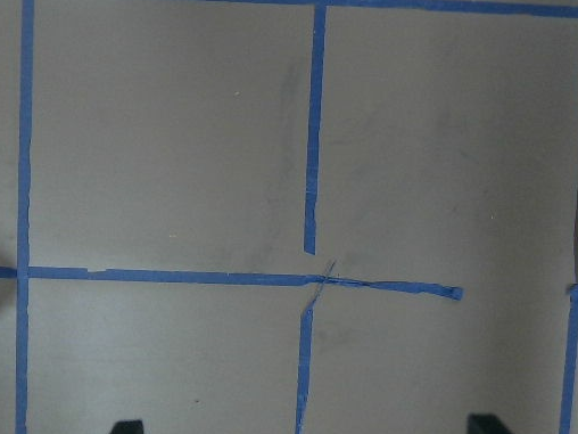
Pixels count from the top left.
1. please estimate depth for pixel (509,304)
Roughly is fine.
Roughly 47 cm
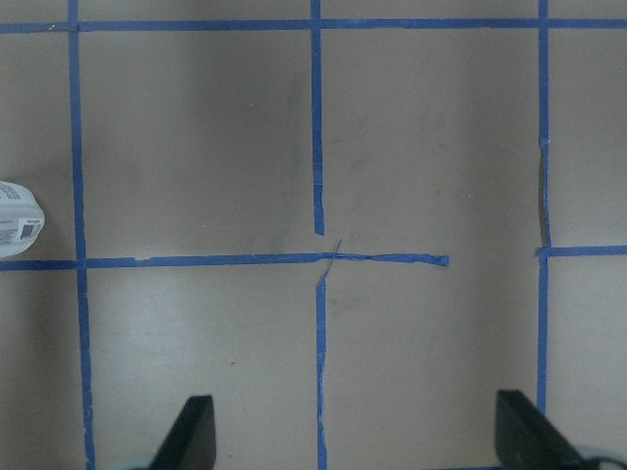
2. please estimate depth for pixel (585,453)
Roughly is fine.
Roughly 50 cm
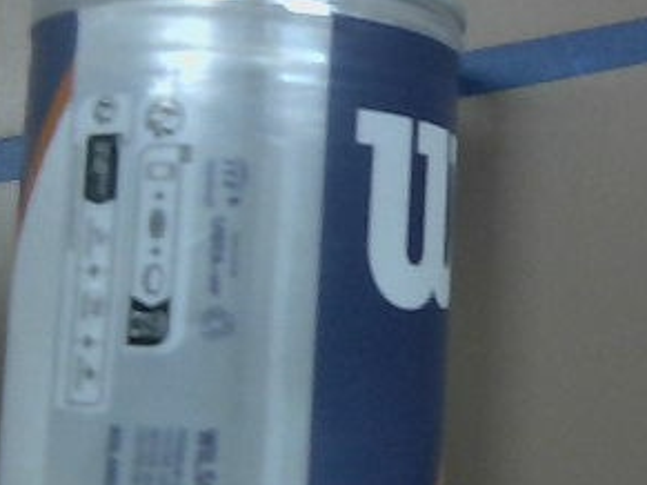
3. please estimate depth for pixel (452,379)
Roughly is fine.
Roughly 21 cm
